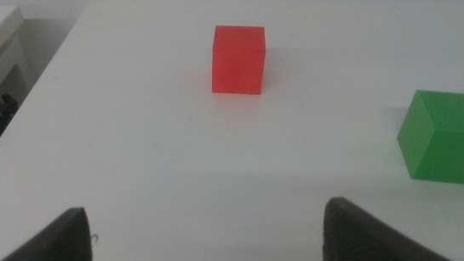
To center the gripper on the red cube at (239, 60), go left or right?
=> Right.
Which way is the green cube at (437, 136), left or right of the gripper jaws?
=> Right.
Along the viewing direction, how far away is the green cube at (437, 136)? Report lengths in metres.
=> 0.275 m.
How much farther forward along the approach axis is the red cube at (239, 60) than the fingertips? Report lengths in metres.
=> 0.270 m.
